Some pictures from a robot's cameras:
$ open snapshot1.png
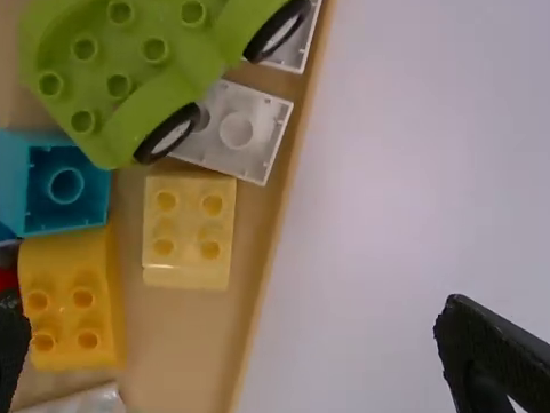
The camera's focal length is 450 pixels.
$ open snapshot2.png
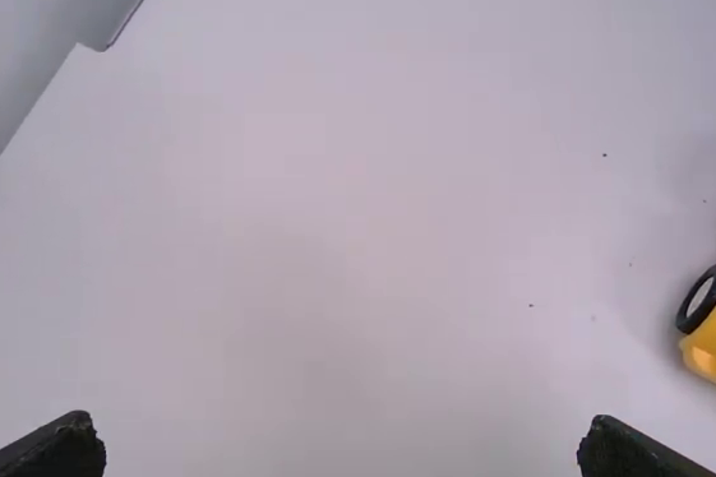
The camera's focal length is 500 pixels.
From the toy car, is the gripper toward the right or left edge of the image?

left

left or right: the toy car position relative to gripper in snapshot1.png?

left

